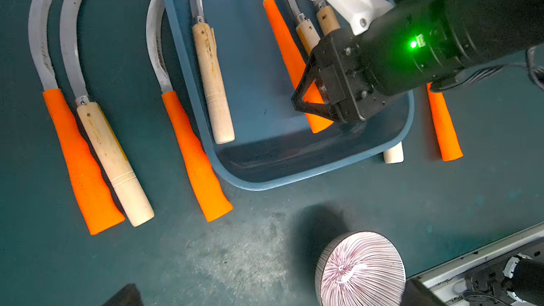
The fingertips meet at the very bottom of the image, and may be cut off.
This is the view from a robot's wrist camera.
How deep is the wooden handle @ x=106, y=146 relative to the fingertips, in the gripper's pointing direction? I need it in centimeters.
17.1 cm
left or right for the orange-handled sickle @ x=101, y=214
left
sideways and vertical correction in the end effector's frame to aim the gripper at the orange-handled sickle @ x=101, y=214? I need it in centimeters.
left by 16.1 cm, down by 6.7 cm
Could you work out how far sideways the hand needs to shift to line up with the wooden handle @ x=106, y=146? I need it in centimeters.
left by 15.9 cm
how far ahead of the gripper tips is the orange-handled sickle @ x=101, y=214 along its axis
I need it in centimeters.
13.9 cm
